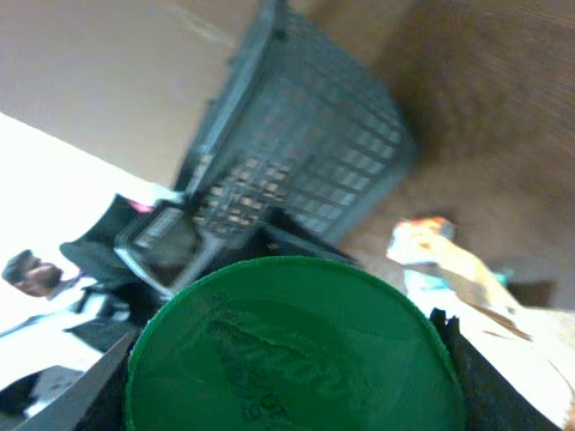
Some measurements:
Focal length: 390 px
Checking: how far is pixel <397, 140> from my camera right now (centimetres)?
56.1 cm
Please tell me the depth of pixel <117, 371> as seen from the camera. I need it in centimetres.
6.9 cm
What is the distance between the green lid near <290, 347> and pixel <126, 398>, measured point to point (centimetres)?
3.1 cm
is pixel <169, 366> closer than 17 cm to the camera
Yes
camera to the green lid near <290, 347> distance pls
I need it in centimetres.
7.7 cm
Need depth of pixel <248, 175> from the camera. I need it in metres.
0.556 m
